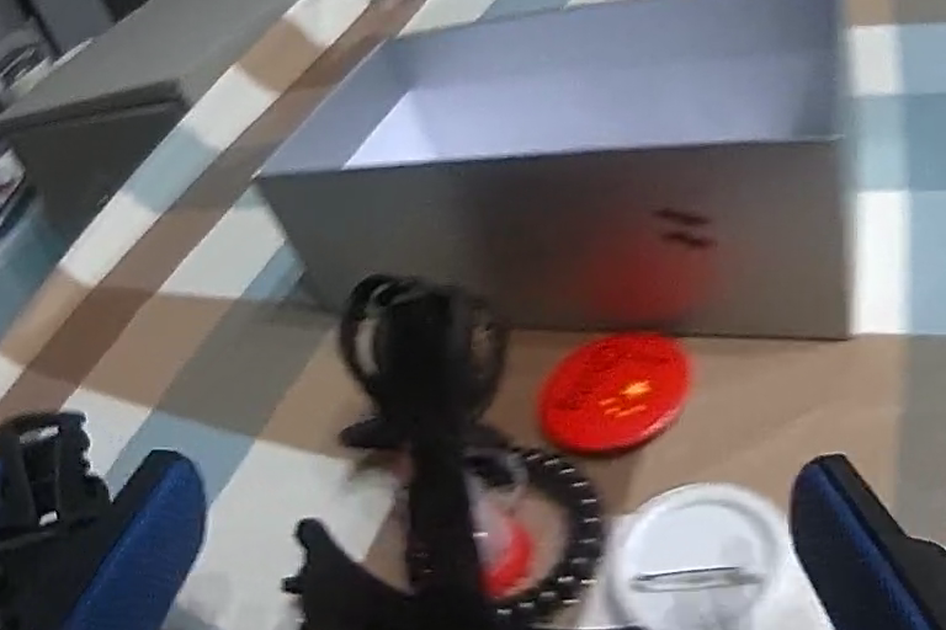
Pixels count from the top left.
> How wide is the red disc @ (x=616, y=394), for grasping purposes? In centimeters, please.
About 4.1 cm
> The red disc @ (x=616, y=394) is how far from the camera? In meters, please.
About 0.194 m
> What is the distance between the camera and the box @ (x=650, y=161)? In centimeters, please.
About 17.5 cm
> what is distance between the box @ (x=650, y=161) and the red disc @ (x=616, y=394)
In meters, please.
About 0.062 m
